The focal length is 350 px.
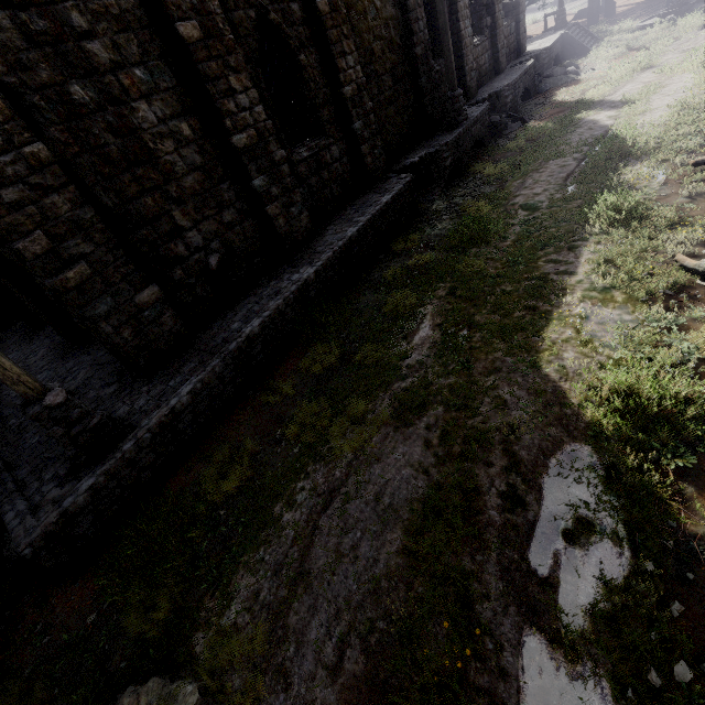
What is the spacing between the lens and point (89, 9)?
19.8ft

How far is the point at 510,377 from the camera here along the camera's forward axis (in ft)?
17.3

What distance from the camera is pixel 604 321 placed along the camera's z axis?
550cm

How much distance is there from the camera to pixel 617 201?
297 inches

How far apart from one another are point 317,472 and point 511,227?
7707 millimetres

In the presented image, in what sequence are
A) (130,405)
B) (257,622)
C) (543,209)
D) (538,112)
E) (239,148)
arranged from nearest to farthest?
(257,622)
(130,405)
(239,148)
(543,209)
(538,112)

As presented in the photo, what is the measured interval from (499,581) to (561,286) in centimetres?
510

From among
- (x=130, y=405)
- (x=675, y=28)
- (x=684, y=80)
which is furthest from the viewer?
(x=675, y=28)

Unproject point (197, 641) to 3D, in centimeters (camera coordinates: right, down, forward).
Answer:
(-170, 318, 387)

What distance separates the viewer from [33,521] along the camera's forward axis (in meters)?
5.16

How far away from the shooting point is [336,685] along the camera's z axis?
323 centimetres

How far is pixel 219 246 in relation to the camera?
27.9ft

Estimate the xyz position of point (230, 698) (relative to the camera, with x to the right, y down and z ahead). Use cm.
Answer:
(-117, 333, 339)

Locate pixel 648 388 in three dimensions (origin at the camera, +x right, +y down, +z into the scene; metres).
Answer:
(3.57, 0.43, 4.25)

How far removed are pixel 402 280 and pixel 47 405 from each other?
729cm

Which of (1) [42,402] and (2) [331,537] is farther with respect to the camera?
(1) [42,402]

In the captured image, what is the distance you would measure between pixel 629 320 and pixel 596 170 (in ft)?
21.1

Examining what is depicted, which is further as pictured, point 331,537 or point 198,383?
point 198,383

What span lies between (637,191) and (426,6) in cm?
1349

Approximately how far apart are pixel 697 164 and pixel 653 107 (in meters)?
6.55

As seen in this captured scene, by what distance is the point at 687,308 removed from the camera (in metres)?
5.18

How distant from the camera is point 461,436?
480cm

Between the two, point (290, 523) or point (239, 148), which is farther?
point (239, 148)
